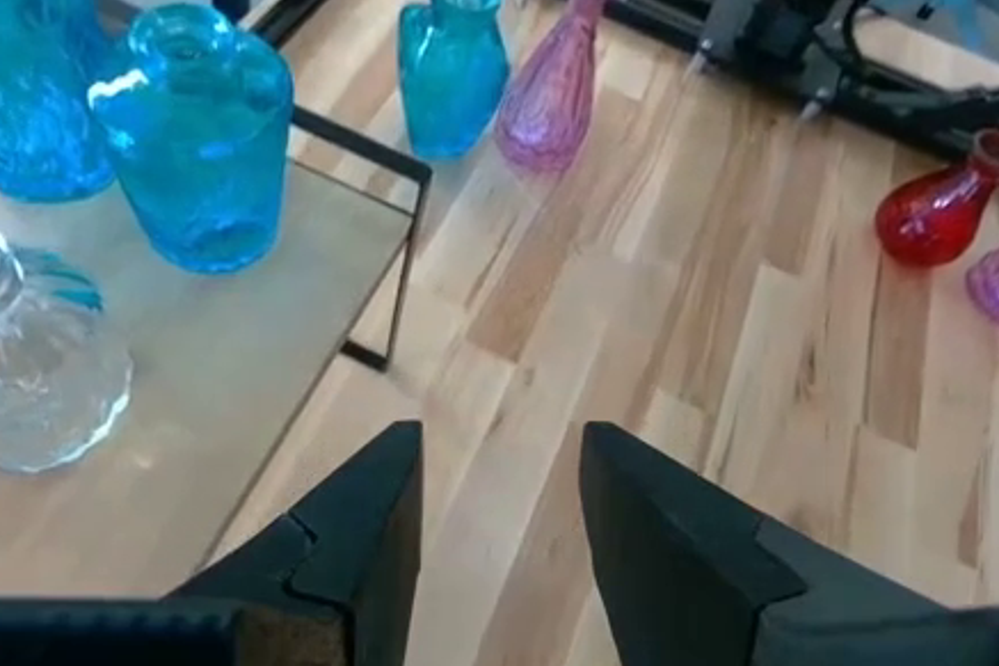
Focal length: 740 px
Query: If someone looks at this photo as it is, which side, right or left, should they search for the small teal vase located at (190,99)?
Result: Left
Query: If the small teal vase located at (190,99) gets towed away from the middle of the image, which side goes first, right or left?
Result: Left
